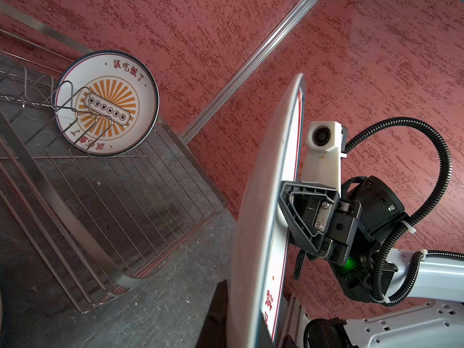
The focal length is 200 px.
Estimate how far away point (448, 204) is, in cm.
57.2
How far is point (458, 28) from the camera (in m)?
0.59
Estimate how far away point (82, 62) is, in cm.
34.9
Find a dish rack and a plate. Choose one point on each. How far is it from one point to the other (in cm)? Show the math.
Dish rack: at (104, 215), depth ≈ 31.9 cm
Plate: at (106, 97), depth ≈ 35.3 cm
Offset in the image plane ≈ 18.8 cm
Depth offset = 35.3 − 31.9 = 3.4 cm
Straight-line distance = √(offset in the image plane² + depth offset²) = √(18.8² + 3.4²) = 19.1 cm
